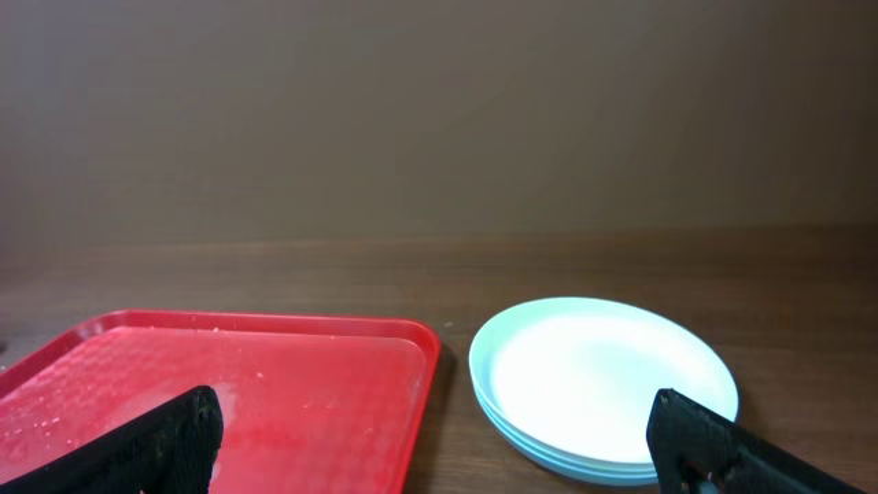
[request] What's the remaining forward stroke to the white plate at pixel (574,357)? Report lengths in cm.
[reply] ~23 cm.
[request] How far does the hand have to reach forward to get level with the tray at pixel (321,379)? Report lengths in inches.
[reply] ~9 in.
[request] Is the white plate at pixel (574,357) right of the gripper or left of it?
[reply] Right.
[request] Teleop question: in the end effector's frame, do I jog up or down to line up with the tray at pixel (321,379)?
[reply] Down.
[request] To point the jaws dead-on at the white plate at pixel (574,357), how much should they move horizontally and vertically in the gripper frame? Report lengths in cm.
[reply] Right 11 cm, down 17 cm.
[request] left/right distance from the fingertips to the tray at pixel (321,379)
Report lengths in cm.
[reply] Left 10 cm.
